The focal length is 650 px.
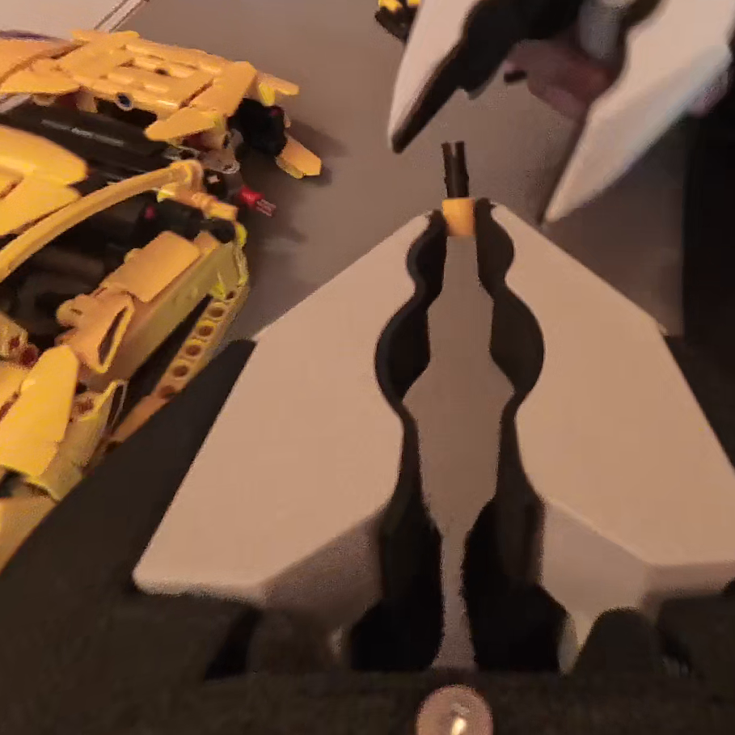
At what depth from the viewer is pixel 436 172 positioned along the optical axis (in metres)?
0.279

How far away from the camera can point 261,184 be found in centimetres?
27.3

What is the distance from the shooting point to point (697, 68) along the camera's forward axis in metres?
0.138

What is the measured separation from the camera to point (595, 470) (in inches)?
2.93

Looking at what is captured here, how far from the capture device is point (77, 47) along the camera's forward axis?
259 mm

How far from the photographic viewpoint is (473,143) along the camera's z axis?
0.954 ft

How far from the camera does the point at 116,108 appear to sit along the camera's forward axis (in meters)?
0.248

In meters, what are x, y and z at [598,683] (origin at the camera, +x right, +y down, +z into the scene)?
(0.019, 0.025, 0.054)

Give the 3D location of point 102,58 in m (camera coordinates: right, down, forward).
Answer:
(-0.098, -0.120, 0.251)

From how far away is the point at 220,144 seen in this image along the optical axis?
238mm

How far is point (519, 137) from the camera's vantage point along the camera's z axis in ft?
0.965

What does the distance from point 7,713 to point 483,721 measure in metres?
0.039

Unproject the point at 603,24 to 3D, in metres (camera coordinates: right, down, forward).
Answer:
(0.079, -0.115, 0.193)
